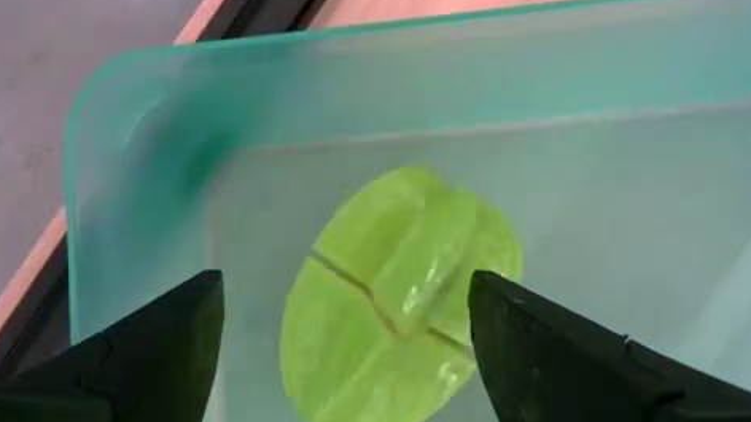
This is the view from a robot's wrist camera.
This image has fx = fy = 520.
lateral/vertical alignment correction for the green fruit at (377,355)
(in mm) 7 mm to the right / 16 mm down
